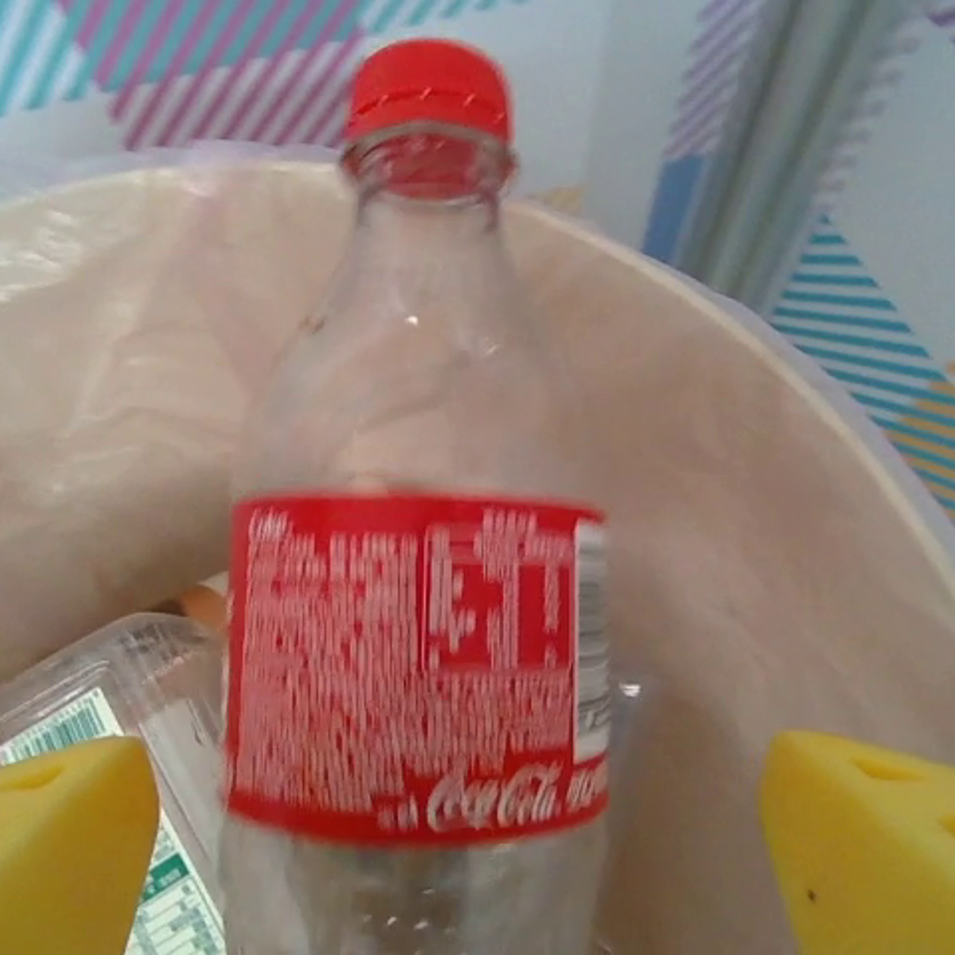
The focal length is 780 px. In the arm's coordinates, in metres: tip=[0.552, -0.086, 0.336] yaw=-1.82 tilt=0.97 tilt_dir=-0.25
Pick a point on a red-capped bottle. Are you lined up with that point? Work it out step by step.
Red-capped bottle: at (418, 691)
Going straight down, the gripper lands at: (455, 796)
Error right in the picture ≈ -0.004 m
Error up in the picture ≈ 0.013 m
Picture right, in the arm's axes = (cos(yaw), sin(yaw)) = (cos(-1.82), sin(-1.82)) = (-0.247, -0.969)
Picture up, in the arm's axes = (-sin(yaw), cos(yaw)) = (0.969, -0.247)
Move = error right * picture right + error up * picture up = -0.004 * (-0.247, -0.969) + 0.013 * (0.969, -0.247) = (0.014, 0.001) m
Target = tip + move = (0.552, -0.086) + (0.014, 0.001) = (0.566, -0.085) m
Length of the move = sqrt(0.014^2 + 0.001^2) = 0.014 m
Lined up (within 0.02 m)? 0.014 < 0.02, so yes
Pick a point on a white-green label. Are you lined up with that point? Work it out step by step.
White-green label: at (180, 924)
Going straight down, the gripper lands at: (455, 796)
Error right in the picture ≈ -0.056 m
Error up in the picture ≈ -0.015 m
Picture right, in the arm's axes = (cos(yaw), sin(yaw)) = (cos(-1.82), sin(-1.82)) = (-0.247, -0.969)
Picture up, in the arm's axes = (-sin(yaw), cos(yaw)) = (0.969, -0.247)
Move = error right * picture right + error up * picture up = -0.056 * (-0.247, -0.969) + (-0.015) * (0.969, -0.247) = (-0.001, 0.058) m
Target = tip + move = (0.552, -0.086) + (-0.001, 0.058) = (0.551, -0.028) m
Length of the move = sqrt((-0.001)^2 + 0.058^2) = 0.058 m
Lined up (within 0.02 m)? 0.058 >= 0.02, so no
